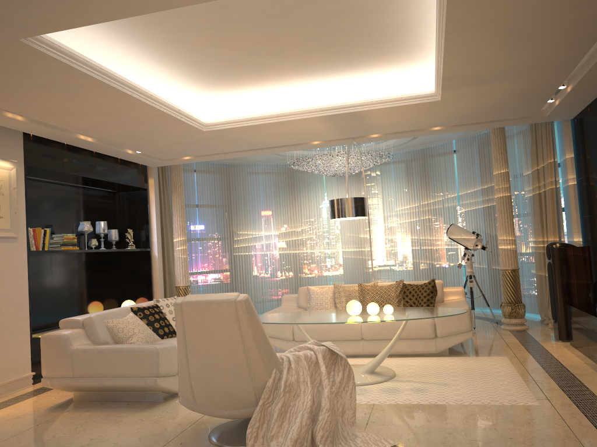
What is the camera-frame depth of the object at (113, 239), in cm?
755.2
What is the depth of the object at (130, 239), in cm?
753.2
